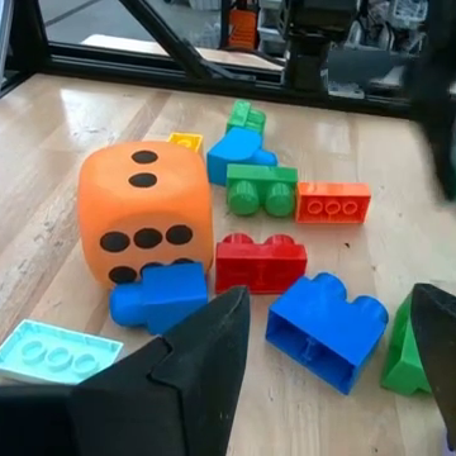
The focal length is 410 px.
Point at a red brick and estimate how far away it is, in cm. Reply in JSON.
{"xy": [260, 264], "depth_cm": 28.6}
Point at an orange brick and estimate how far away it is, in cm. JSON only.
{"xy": [333, 202], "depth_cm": 35.7}
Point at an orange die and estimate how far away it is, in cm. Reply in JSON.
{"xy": [142, 208], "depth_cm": 24.1}
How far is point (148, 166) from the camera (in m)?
0.265
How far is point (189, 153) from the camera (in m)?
0.283
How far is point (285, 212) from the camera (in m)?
0.363
